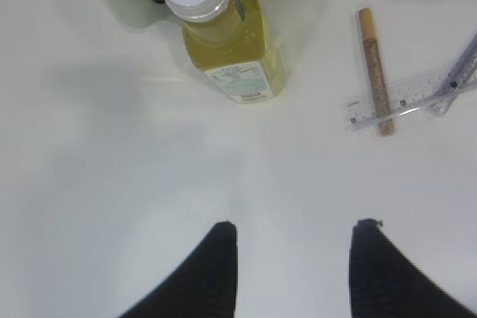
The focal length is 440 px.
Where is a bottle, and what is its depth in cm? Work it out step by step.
Location: (227, 40)
Endpoints: (184, 41), (260, 7)
Size in pixels = sqrt((260 - 184)**2 + (41 - 7)**2) = 83 px
True size ~ 6.0 cm
Distance = focal length * true size / size in pixels = 440 * 6.0 / 83 = 31.8 cm
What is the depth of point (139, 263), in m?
0.435
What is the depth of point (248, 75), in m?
0.350
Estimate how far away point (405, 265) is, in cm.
9.3
